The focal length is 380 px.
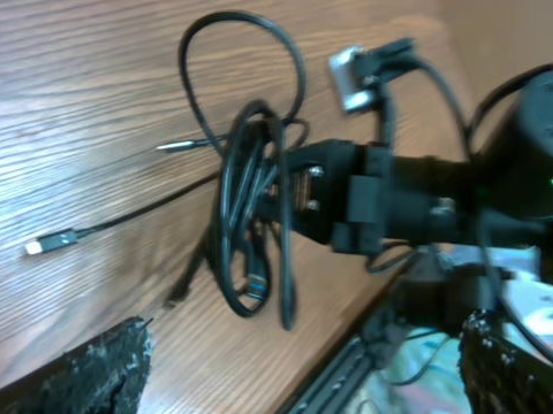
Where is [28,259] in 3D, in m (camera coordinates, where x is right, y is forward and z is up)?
(-0.181, 0.290, -0.039)

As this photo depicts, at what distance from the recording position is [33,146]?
0.304 m

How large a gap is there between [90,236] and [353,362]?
32.1 cm

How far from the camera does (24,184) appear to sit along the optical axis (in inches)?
11.68

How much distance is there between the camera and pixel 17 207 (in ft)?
0.958

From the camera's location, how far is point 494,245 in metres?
0.226

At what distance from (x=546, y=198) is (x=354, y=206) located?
0.313 ft

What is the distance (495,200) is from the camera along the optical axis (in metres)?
0.197

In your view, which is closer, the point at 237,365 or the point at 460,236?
the point at 460,236

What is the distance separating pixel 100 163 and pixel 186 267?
0.385 ft

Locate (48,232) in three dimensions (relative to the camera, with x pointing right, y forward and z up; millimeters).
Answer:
(-173, 300, -20)

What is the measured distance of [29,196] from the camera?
0.974 feet

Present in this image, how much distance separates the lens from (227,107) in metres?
0.419

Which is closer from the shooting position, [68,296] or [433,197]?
[433,197]

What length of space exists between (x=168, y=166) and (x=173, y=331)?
0.153 meters

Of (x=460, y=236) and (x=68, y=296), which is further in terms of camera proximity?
(x=68, y=296)

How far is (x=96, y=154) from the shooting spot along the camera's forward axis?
33.0 cm

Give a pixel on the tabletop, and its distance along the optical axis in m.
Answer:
(44, 104), 0.313 m
